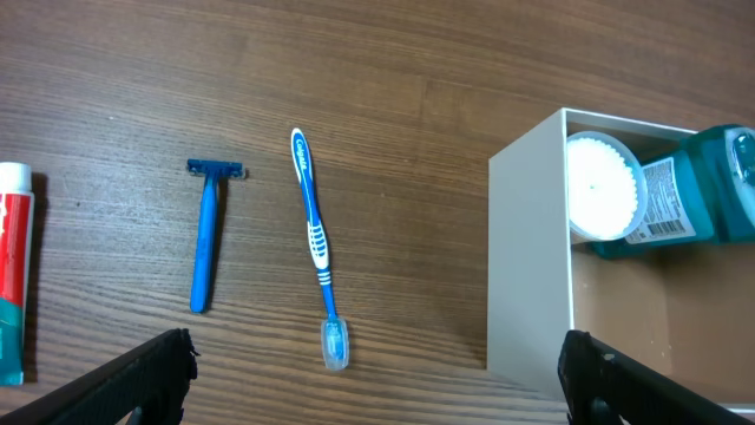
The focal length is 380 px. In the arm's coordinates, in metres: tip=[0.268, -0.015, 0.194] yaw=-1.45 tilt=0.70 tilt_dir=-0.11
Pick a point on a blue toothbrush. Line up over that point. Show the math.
Blue toothbrush: at (334, 331)
Where the gripper would land: (325, 317)
Offset right in the picture ≈ 0.006 m
Offset up in the picture ≈ -0.010 m
Picture right, in the arm's axes = (cos(yaw), sin(yaw)) = (cos(-1.45), sin(-1.45)) = (0.121, -0.993)
Picture up, in the arm's axes = (-sin(yaw), cos(yaw)) = (0.993, 0.121)
Move = offset right * picture right + offset up * picture up = 0.006 * (0.121, -0.993) + (-0.010) * (0.993, 0.121) = (-0.009, -0.007) m
Target = tip + move = (0.268, -0.015) + (-0.009, -0.007) = (0.259, -0.022) m
Length of the move = sqrt((-0.009)^2 + (-0.007)^2) = 0.011 m
Lined up to begin with (within 0.02 m)? 0.011 < 0.02, so yes
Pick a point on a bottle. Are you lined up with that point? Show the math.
Bottle: at (701, 177)
Where the gripper would land: (325, 317)
Offset right in the picture ≈ 0.235 m
Offset up in the picture ≈ 0.091 m
Picture right, in the arm's axes = (cos(yaw), sin(yaw)) = (cos(-1.45), sin(-1.45)) = (0.121, -0.993)
Picture up, in the arm's axes = (-sin(yaw), cos(yaw)) = (0.993, 0.121)
Move = offset right * picture right + offset up * picture up = 0.235 * (0.121, -0.993) + 0.091 * (0.993, 0.121) = (0.119, -0.222) m
Target = tip + move = (0.268, -0.015) + (0.119, -0.222) = (0.387, -0.237) m
Length of the move = sqrt(0.119^2 + (-0.222)^2) = 0.252 m
Lined up (within 0.02 m)? 0.252 >= 0.02, so no
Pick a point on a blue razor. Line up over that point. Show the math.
Blue razor: at (218, 170)
Where the gripper would land: (325, 317)
Offset right in the picture ≈ -0.085 m
Offset up in the picture ≈ 0.107 m
Picture right, in the arm's axes = (cos(yaw), sin(yaw)) = (cos(-1.45), sin(-1.45)) = (0.121, -0.993)
Picture up, in the arm's axes = (-sin(yaw), cos(yaw)) = (0.993, 0.121)
Move = offset right * picture right + offset up * picture up = -0.085 * (0.121, -0.993) + 0.107 * (0.993, 0.121) = (0.096, 0.097) m
Target = tip + move = (0.268, -0.015) + (0.096, 0.097) = (0.364, 0.082) m
Length of the move = sqrt(0.096^2 + 0.097^2) = 0.136 m
Lined up to begin with (within 0.02 m)? 0.136 >= 0.02, so no
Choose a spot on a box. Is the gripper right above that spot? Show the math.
Box: at (664, 302)
Where the gripper would land: (325, 317)
Offset right in the picture ≈ 0.317 m
Offset up in the picture ≈ 0.011 m
Picture right, in the arm's axes = (cos(yaw), sin(yaw)) = (cos(-1.45), sin(-1.45)) = (0.121, -0.993)
Picture up, in the arm's axes = (-sin(yaw), cos(yaw)) = (0.993, 0.121)
Move = offset right * picture right + offset up * picture up = 0.317 * (0.121, -0.993) + 0.011 * (0.993, 0.121) = (0.049, -0.313) m
Target = tip + move = (0.268, -0.015) + (0.049, -0.313) = (0.317, -0.328) m
Length of the move = sqrt(0.049^2 + (-0.313)^2) = 0.317 m
Lined up (within 0.02 m)? 0.317 >= 0.02, so no
